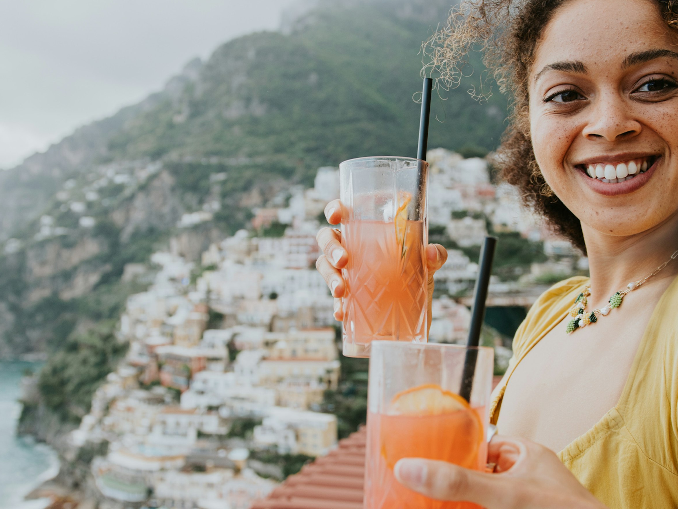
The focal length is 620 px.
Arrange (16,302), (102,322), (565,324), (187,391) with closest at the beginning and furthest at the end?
(565,324), (187,391), (102,322), (16,302)

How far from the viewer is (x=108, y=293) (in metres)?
45.5

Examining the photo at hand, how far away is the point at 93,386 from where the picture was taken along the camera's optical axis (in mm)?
33137

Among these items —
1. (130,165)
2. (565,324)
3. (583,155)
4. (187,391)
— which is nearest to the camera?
(583,155)

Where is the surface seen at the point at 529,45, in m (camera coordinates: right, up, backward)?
(0.34, 0.38, -1.18)

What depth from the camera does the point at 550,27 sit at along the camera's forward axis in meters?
1.07

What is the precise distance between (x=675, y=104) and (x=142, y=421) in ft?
97.9

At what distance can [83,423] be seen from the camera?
30.0 meters

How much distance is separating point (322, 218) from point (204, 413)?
1432 centimetres

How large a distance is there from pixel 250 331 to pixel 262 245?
26.8ft

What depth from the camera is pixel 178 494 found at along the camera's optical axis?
82.1 feet

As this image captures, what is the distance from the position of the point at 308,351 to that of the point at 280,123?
26.3 meters

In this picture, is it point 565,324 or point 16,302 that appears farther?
point 16,302

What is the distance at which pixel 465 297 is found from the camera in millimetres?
24085

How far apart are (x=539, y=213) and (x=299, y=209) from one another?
3966cm

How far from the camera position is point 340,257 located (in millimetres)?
1160

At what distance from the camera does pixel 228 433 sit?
88.6ft

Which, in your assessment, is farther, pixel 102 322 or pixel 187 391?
pixel 102 322

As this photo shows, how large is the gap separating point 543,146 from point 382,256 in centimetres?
32

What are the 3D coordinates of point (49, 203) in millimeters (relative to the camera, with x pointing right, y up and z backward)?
(-28119, 4954, -58040)

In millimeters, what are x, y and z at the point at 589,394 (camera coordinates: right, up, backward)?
(335, -189, -876)

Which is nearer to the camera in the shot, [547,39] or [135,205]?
[547,39]

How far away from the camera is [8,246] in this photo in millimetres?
48698
